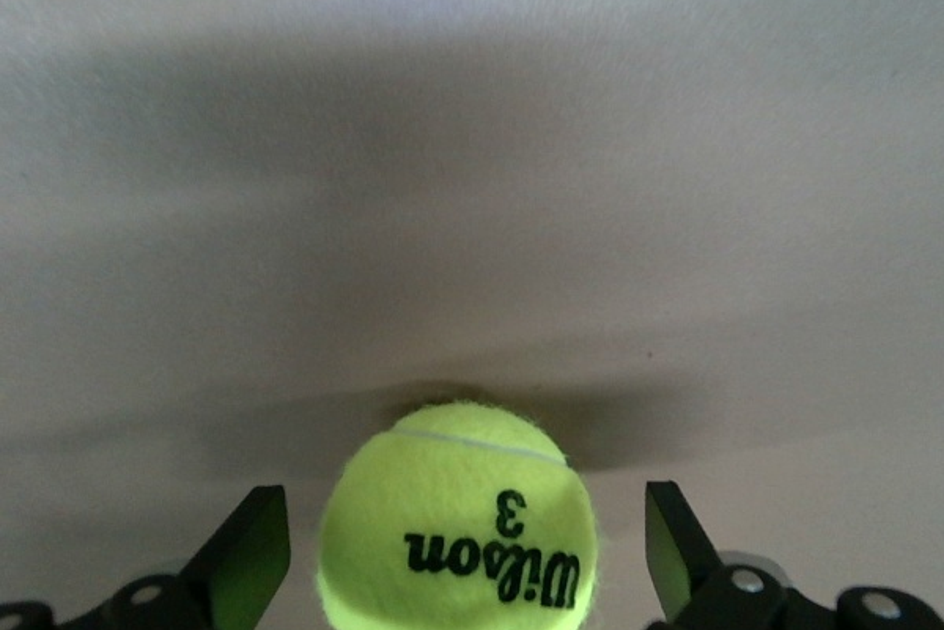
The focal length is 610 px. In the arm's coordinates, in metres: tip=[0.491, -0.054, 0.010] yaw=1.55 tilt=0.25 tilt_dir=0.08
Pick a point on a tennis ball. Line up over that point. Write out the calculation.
Tennis ball: at (460, 544)
Where the gripper would land: (467, 464)
Error right in the picture ~ 0.001 m
Error up in the picture ~ 0.020 m (measured parallel to the ground, though from here the point appears below the landing spot)
Picture right, in the arm's axes = (cos(yaw), sin(yaw)) = (cos(1.55), sin(1.55)) = (0.021, 1.000)
Picture up, in the arm's axes = (-sin(yaw), cos(yaw)) = (-1.000, 0.021)
Move = error right * picture right + error up * picture up = 0.001 * (0.021, 1.000) + 0.020 * (-1.000, 0.021) = (-0.020, 0.001) m
Goal = tip + move = (0.491, -0.054) + (-0.020, 0.001) = (0.471, -0.053) m
Distance to move = sqrt((-0.020)**2 + 0.001**2) = 0.02002 m
Lined up already (within 0.02 m)? 0.02002 >= 0.02, so no
